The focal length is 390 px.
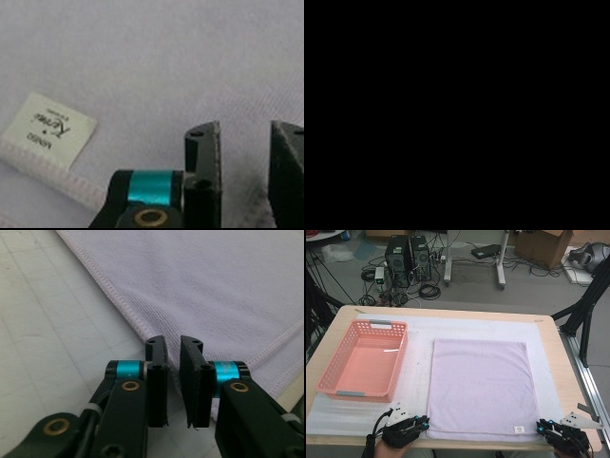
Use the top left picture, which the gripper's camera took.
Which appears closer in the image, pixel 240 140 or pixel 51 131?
pixel 240 140

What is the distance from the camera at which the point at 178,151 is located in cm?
11.6

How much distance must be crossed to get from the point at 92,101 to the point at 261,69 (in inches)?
2.48

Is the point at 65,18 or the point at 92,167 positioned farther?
the point at 65,18

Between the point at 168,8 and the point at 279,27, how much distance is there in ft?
0.156

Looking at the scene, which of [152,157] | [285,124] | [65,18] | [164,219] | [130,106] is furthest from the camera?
[65,18]

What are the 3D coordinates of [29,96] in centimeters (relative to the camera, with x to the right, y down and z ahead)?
(-4.5, -0.6, 15.6)

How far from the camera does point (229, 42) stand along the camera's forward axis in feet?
0.496

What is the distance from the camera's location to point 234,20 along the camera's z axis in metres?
0.157

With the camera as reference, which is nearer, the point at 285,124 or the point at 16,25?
the point at 285,124

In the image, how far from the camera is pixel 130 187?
0.081 m

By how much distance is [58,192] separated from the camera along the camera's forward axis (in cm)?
13.0

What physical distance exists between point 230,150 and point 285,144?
0.026 meters

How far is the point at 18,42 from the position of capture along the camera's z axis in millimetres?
174

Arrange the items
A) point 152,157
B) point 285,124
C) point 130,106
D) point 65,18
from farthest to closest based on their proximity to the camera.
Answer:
point 65,18 → point 130,106 → point 152,157 → point 285,124

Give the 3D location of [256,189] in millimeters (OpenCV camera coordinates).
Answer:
(27, 20, 99)

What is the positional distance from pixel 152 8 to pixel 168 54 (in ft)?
0.092

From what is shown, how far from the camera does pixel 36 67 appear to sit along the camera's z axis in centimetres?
16.4

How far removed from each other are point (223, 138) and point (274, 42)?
0.054 m

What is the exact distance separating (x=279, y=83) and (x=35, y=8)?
0.373 ft

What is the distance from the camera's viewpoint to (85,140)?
0.456 feet

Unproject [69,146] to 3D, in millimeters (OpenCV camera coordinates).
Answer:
(-28, 11, 139)

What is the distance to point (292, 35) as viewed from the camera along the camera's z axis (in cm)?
14.7
